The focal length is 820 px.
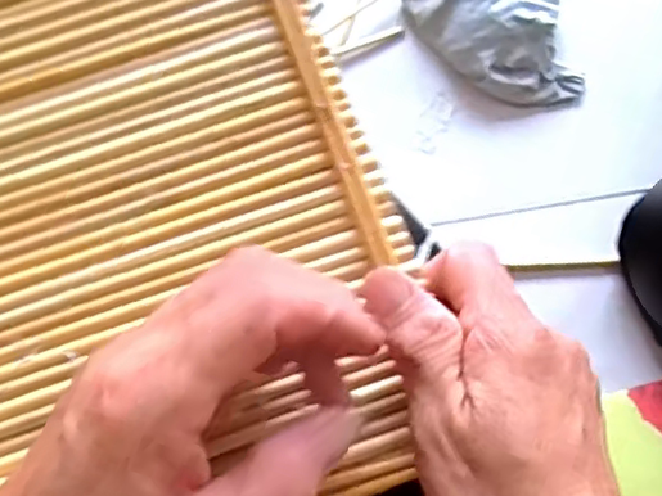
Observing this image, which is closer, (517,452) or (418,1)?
(517,452)

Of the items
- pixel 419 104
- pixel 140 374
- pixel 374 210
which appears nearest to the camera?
pixel 140 374

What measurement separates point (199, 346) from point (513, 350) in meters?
0.102

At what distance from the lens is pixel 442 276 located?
0.294 metres

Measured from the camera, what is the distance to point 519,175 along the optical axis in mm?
807

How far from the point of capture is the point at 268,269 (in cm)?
23.3

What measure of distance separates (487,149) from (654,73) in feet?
0.597

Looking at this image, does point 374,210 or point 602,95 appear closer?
point 374,210

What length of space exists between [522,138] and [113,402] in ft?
2.160

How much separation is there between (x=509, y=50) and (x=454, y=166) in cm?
12.2

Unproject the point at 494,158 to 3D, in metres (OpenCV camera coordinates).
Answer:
(0.162, -0.088, 0.808)

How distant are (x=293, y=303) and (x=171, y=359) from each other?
0.037 meters

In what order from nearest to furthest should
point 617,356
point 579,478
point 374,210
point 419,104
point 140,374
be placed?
point 140,374 → point 579,478 → point 374,210 → point 617,356 → point 419,104

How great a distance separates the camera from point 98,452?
222mm

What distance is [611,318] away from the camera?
0.748 meters

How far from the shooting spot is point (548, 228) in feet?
2.599

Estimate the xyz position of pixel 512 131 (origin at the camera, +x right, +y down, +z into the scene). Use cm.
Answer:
(18.1, -11.6, 81.5)

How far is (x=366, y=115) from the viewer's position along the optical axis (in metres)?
0.794

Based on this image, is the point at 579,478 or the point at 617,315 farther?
the point at 617,315

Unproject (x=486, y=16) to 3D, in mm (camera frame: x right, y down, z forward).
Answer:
(149, -221, 785)

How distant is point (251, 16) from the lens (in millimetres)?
318

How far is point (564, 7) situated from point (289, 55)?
0.599 m

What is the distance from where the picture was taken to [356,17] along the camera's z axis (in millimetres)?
848
